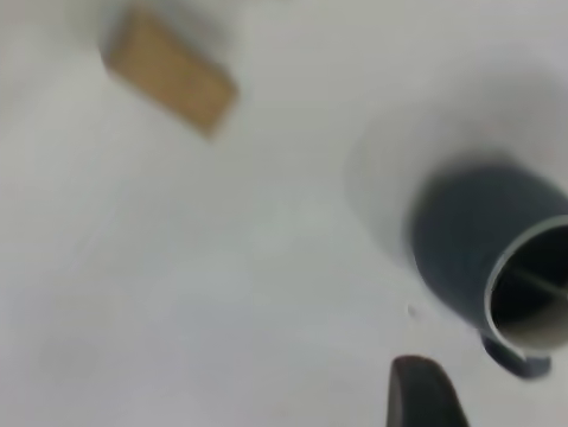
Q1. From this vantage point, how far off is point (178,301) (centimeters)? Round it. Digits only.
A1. 44

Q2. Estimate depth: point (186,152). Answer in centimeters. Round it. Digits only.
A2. 41

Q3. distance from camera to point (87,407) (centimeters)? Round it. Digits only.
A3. 45

